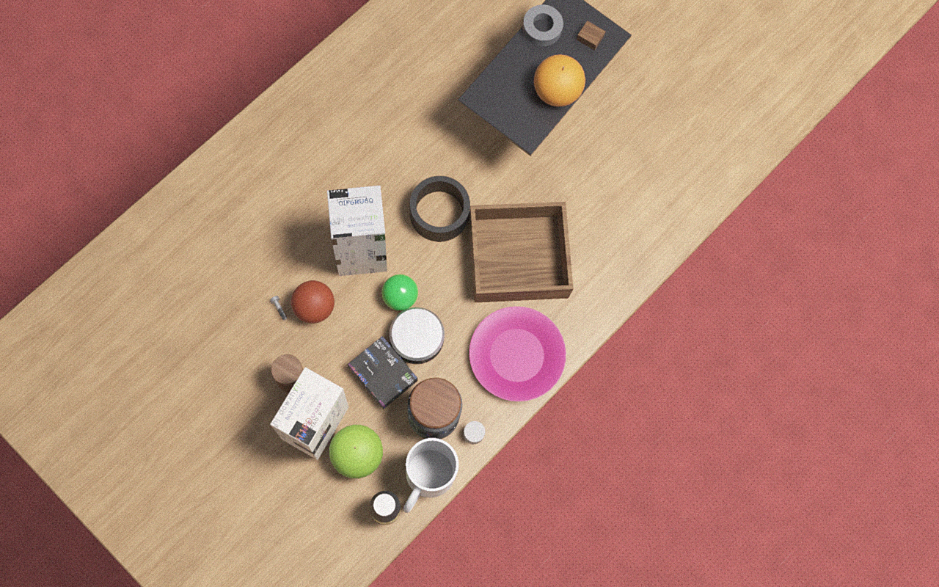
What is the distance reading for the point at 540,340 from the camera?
1.75m

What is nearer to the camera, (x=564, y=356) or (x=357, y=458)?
(x=357, y=458)

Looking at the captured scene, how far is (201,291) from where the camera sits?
1747 mm

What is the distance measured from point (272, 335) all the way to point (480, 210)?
0.38 meters

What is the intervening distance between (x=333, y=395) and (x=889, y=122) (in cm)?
193.7

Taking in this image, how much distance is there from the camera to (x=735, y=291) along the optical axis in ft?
9.00

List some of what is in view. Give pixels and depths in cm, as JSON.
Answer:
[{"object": "mug", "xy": [430, 469], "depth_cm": 169.0}]

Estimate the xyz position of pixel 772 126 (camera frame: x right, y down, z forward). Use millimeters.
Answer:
(510, -281, 1875)

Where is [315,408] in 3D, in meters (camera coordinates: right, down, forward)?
(-0.214, 0.159, 1.547)

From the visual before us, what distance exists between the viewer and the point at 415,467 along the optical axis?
169.0cm

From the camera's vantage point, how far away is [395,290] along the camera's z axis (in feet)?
5.60

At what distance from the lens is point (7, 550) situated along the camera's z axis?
2490mm

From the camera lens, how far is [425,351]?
170.5 centimetres

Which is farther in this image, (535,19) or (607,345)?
(607,345)

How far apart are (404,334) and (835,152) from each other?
160.4cm

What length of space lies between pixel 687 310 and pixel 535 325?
1062mm

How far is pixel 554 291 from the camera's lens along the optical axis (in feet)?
5.68
